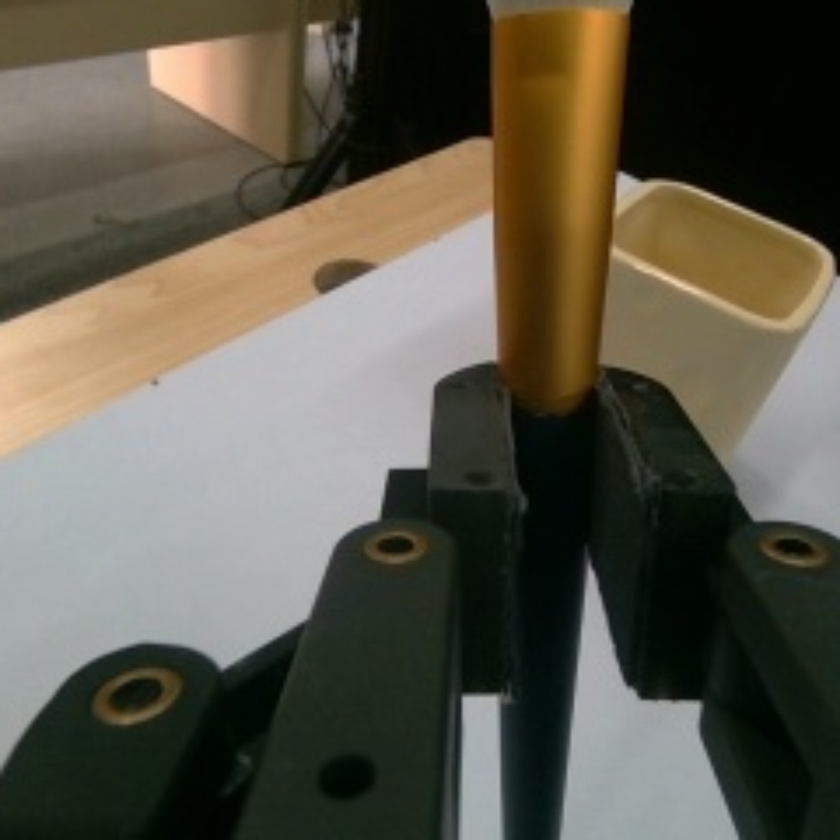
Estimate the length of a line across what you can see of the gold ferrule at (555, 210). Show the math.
True span ≈ 1.3 cm
Endpoints: (495, 210), (610, 210)
Span in pixels = 610 − 495 = 115 px
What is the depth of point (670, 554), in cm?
7.6
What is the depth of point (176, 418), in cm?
32.3
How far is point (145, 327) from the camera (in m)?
0.393
